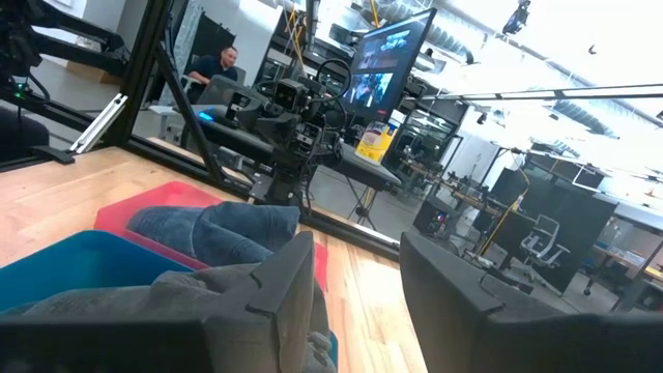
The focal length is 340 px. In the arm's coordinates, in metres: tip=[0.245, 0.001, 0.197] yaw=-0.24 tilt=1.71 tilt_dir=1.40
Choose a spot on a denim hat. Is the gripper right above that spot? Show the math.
Denim hat: at (229, 233)
Where the gripper would land: below the image
Gap right in the image ≈ -0.073 m
Gap up in the image ≈ 0.253 m
Image right, in the arm's axes = (cos(yaw), sin(yaw)) = (cos(-0.24), sin(-0.24)) = (0.971, -0.238)
Image up, in the arm's axes = (-sin(yaw), cos(yaw)) = (0.238, 0.971)
Move = gap right · image right + gap up · image up = -0.073 · (0.971, -0.238) + 0.253 · (0.238, 0.971) = (-0.011, 0.263) m
Goal = tip + move = (0.245, 0.001) + (-0.011, 0.263) = (0.234, 0.264) m
Distance to move = √((-0.011)² + 0.263²) = 0.263 m
Lined up (within 0.02 m)? 0.263 ≥ 0.02, so no
